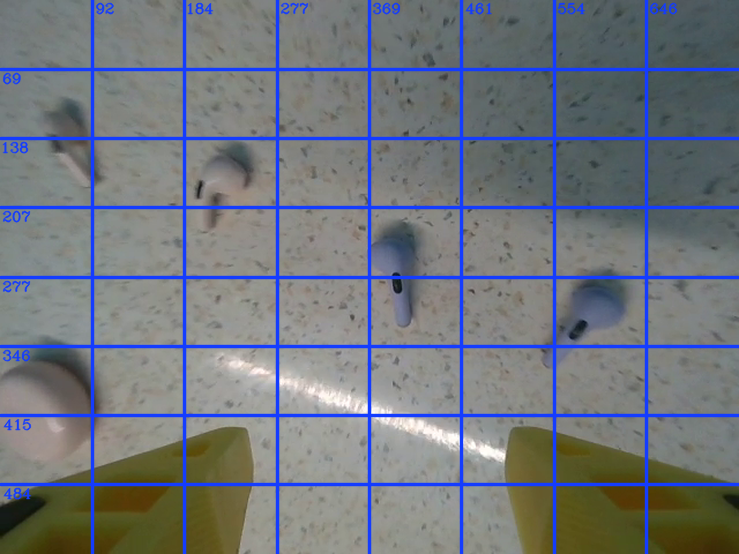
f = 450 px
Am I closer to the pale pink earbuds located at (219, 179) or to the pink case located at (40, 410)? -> the pale pink earbuds
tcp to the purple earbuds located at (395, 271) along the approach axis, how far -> 7.3cm
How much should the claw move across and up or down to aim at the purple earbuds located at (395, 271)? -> 0.7cm to the right, 0.7cm up
